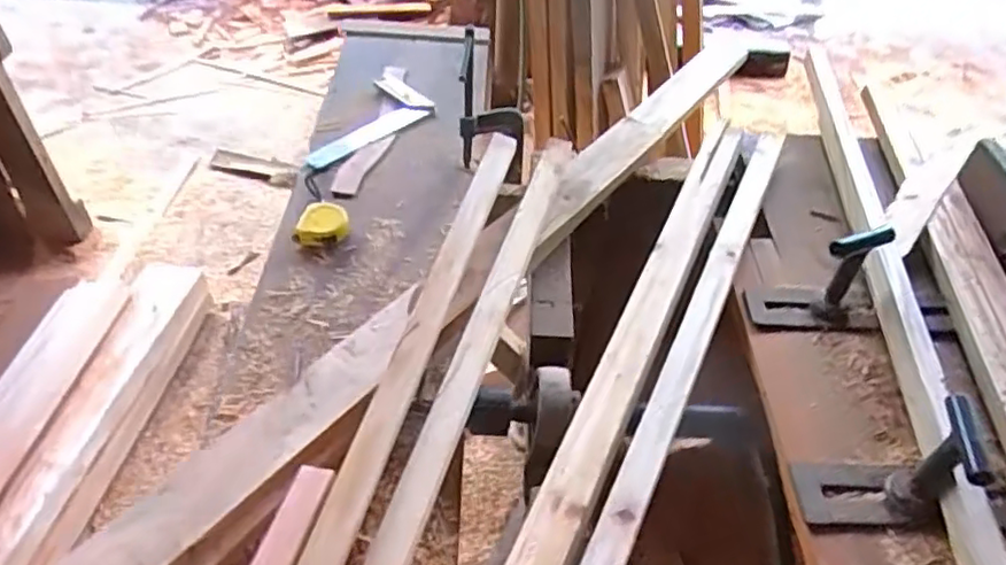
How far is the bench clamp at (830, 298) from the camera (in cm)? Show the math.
Edges: (751, 322), (893, 228)
Real size ~ 19.2 cm
Size in pixels = sqrt((893 - 751)**2 + (322 - 228)**2) = 170 px
Focal length ~ 710 px
Depth = focal length * real size / size in pixels = 710 * 19.2 / 170 = 80.2 cm
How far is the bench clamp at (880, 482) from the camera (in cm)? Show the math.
Edges: (801, 514), (981, 435)
Real size ~ 17.2 cm
Size in pixels = sqrt((981 - 801)**2 + (514 - 435)**2) = 197 px
Depth = focal length * real size / size in pixels = 710 * 17.2 / 197 = 62.0 cm
